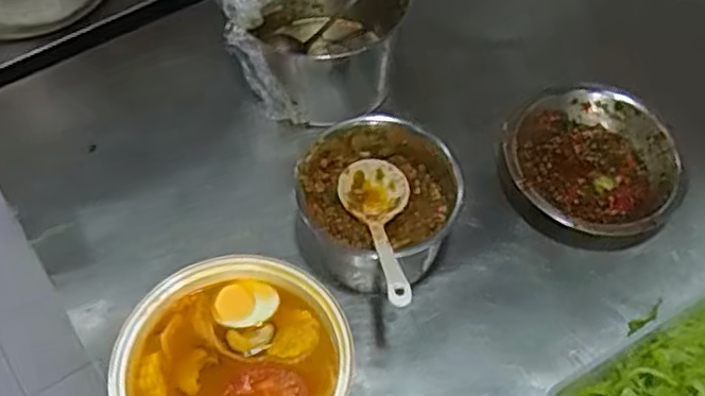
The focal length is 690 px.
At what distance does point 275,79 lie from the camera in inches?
26.40

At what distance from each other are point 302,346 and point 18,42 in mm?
487

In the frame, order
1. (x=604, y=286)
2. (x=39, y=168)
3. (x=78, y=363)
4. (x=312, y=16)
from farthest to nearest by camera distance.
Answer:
(x=78, y=363) → (x=312, y=16) → (x=39, y=168) → (x=604, y=286)

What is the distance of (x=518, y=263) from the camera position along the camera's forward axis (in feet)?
2.118

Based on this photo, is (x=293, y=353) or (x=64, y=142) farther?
(x=64, y=142)

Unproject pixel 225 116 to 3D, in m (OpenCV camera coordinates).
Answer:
(-0.132, -0.085, 0.726)

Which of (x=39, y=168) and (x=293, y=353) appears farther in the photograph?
(x=39, y=168)

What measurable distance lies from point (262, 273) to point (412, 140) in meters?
0.179

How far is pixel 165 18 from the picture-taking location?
0.810 metres

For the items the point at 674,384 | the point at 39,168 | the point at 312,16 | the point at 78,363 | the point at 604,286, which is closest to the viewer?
the point at 674,384

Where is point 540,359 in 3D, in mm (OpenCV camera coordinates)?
(162, 139, 589)

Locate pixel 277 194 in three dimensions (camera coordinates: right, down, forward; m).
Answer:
(-0.072, -0.003, 0.673)

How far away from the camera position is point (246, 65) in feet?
2.353

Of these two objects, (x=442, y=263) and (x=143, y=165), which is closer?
(x=442, y=263)

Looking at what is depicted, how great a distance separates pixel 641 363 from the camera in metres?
0.528

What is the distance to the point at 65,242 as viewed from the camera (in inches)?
25.25

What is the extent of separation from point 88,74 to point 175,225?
0.222m

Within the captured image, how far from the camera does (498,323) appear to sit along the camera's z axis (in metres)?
0.611

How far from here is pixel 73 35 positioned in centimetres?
77.8

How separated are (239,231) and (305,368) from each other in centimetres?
18.5

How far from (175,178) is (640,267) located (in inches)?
17.79

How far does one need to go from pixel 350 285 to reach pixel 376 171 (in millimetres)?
105

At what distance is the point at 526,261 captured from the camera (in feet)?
2.126
